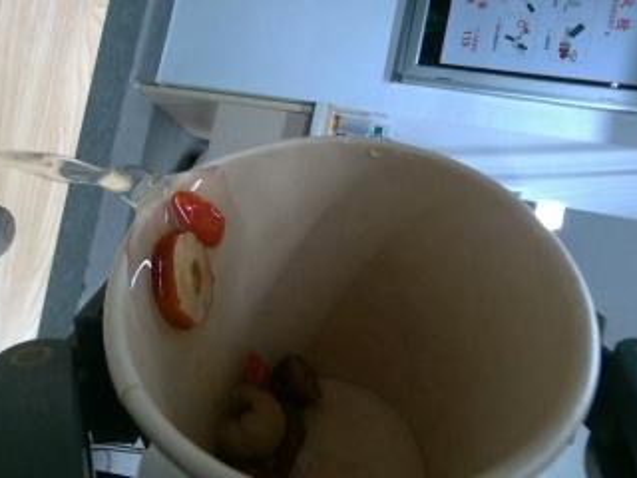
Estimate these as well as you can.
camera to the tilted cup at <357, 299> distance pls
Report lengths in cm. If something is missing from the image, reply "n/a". Its depth is about 14.1 cm.
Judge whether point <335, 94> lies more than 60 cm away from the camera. Yes
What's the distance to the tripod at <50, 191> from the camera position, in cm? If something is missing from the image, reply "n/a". n/a
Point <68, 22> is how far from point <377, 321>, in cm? Just about 43.7 cm.
